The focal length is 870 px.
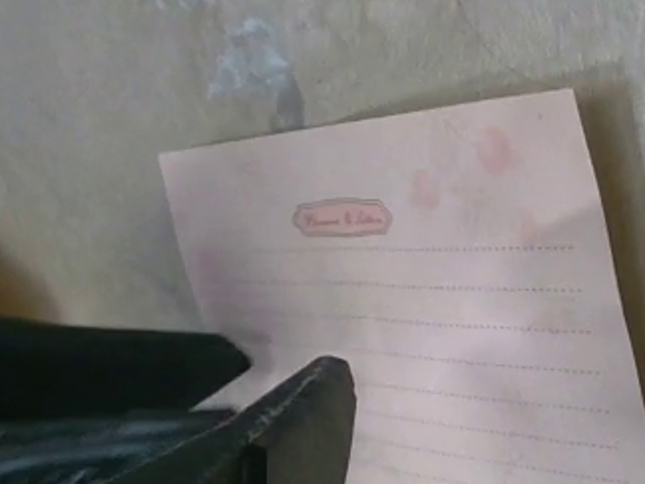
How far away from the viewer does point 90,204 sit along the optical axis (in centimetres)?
28.4

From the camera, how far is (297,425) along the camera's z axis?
0.128m

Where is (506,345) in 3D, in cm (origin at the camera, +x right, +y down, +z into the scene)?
(3.8, 2.1, 17.4)

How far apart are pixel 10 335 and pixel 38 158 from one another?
0.312 ft

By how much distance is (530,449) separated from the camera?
181mm

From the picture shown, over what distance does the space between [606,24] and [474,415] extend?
9.3 centimetres

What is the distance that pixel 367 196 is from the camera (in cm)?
18.8

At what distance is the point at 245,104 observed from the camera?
212 millimetres

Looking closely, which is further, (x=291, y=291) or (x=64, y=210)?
(x=64, y=210)

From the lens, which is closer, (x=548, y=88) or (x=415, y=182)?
(x=548, y=88)

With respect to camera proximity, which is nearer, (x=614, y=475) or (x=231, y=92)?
(x=614, y=475)

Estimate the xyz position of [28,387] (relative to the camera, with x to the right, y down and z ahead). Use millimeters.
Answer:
(-65, 34, 218)

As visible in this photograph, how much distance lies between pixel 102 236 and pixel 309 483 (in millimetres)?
176

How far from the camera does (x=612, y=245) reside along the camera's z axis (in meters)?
0.148

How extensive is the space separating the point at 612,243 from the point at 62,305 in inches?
8.93

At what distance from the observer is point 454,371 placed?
19.0cm

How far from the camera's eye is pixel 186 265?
10.14 inches

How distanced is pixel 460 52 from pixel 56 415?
13.1cm

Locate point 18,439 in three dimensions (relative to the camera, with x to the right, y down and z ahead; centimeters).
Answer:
(-5.8, 4.0, 18.9)

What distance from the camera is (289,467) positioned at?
0.117 meters

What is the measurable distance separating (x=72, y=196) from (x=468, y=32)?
16.9cm

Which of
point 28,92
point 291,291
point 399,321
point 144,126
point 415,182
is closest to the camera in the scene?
point 415,182

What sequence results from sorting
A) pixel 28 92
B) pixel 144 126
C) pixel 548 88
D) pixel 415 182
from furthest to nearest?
pixel 28 92
pixel 144 126
pixel 415 182
pixel 548 88
